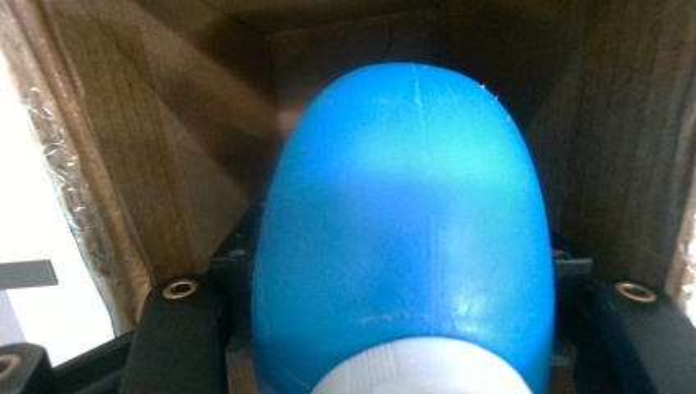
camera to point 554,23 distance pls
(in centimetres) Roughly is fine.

9 centimetres.

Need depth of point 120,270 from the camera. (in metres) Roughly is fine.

0.06 metres.

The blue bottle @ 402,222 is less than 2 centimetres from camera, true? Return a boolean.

False

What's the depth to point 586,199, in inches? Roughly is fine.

3 inches.

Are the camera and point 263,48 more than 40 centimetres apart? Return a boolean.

False

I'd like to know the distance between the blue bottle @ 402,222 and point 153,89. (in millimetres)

63 millimetres.

